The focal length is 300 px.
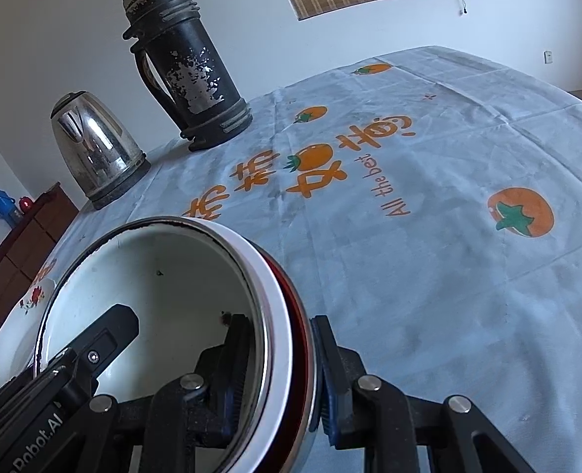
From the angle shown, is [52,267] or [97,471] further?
[52,267]

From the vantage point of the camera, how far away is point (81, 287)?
0.370ft

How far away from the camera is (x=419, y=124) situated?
301 mm

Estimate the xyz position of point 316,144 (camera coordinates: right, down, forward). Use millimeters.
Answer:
(31, -109, 347)

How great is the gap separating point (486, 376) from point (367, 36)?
182.7 cm

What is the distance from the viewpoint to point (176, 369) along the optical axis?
0.130 metres

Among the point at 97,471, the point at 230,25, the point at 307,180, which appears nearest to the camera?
the point at 97,471

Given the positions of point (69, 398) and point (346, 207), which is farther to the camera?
point (346, 207)

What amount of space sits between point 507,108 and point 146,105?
6.322ft

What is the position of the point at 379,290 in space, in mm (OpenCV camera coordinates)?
(53, 32, 174)

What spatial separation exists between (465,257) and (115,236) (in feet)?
0.621

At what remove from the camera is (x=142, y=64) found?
1.419 ft

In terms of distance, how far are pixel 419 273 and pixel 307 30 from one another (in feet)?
5.618

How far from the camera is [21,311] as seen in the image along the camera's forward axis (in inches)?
10.92

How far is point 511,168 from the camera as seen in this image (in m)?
0.202

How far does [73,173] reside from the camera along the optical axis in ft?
1.682

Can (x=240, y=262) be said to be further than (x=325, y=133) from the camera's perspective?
No

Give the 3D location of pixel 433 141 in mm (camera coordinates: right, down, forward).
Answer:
(142, -95, 268)

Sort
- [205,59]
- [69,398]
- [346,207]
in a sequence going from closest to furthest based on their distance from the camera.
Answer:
[69,398], [346,207], [205,59]

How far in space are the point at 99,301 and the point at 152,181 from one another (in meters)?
0.435

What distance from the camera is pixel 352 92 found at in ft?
1.493

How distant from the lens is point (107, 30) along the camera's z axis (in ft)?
4.167

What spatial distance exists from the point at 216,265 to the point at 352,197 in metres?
0.165
